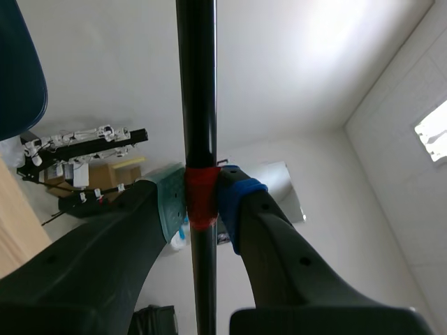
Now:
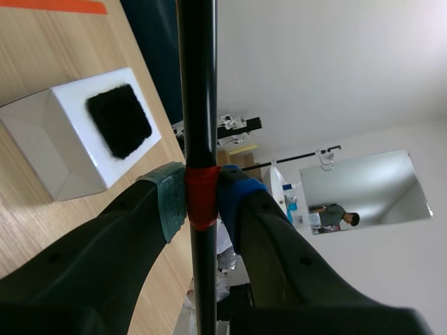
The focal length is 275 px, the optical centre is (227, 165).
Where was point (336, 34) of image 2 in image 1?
[221, 50]
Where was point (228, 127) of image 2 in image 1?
[108, 139]
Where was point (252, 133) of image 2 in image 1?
[138, 146]
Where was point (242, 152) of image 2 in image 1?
[127, 166]
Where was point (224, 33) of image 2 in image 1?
[98, 32]
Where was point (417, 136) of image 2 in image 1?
[291, 149]
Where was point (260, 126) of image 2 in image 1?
[146, 138]
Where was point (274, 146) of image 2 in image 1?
[163, 159]
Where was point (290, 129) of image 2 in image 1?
[178, 141]
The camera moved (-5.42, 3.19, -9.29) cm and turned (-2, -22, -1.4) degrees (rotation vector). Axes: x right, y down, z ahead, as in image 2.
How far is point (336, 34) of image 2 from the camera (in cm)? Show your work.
Match in image 1: (221, 50)
Lens distortion: small
Corrected for the turn = (221, 50) rotated by (2, 22, 1.4) degrees = (335, 31)
Parallax in y = 31 − 34 = -3 px, too small to triangulate
Depth ≈ 142.5 cm
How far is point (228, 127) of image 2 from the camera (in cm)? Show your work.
Match in image 1: (108, 139)
Lens distortion: small
Corrected for the turn = (108, 139) rotated by (2, 22, 1.4) degrees = (221, 130)
Parallax in x = 221 − 228 = -7 px, too small to triangulate
Depth ≈ 189.1 cm
